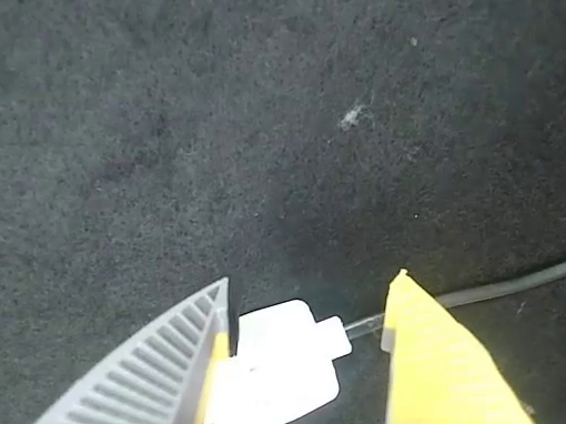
The camera depth at the spot at (x=193, y=282) is 0.153 m.
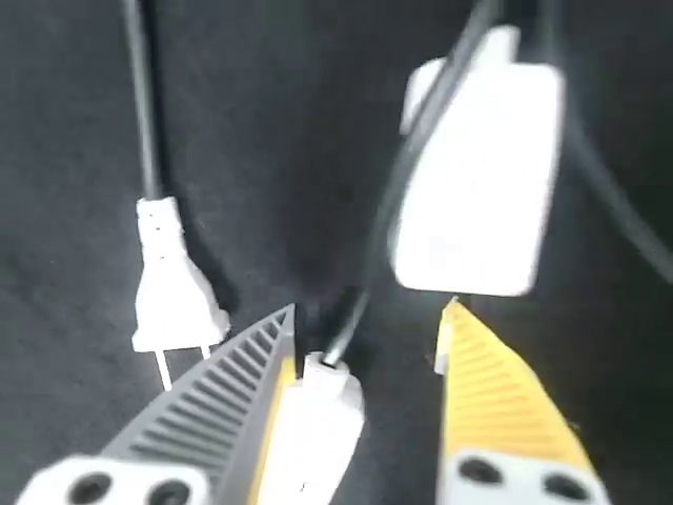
The camera depth at the spot at (x=636, y=487) is 0.156 m.
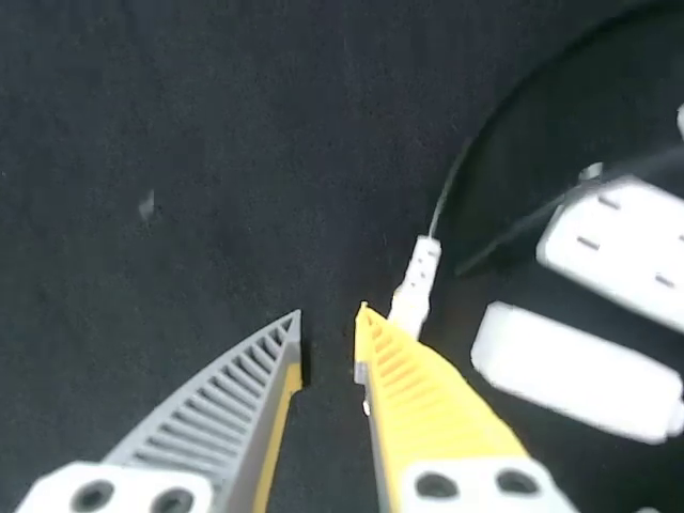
The camera depth at the spot at (x=605, y=437) is 0.155 m.
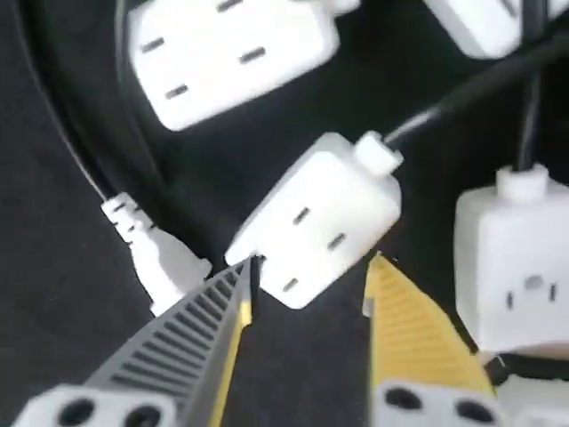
The camera depth at the spot at (x=177, y=381) is 0.082 m.
